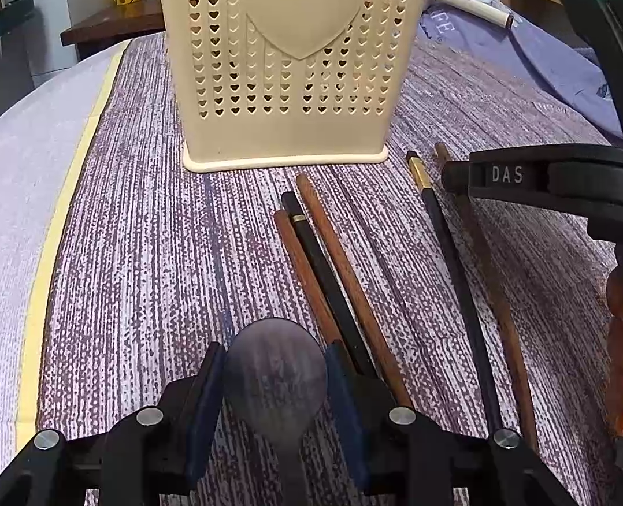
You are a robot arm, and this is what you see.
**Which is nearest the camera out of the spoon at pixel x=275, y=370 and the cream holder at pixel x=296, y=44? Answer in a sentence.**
Depth-wise, of the spoon at pixel x=275, y=370 and the cream holder at pixel x=296, y=44, the nearer is the spoon.

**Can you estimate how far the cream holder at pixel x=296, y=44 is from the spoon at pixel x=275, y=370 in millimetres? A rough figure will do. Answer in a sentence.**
The spoon at pixel x=275, y=370 and the cream holder at pixel x=296, y=44 sit about 149 millimeters from each other.

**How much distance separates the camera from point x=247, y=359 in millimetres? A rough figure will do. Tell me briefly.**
In camera coordinates, point x=247, y=359 has a depth of 114 millimeters.

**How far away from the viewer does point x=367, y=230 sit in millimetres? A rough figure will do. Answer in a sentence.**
Relative to the camera, point x=367, y=230 sits at a depth of 182 millimeters.

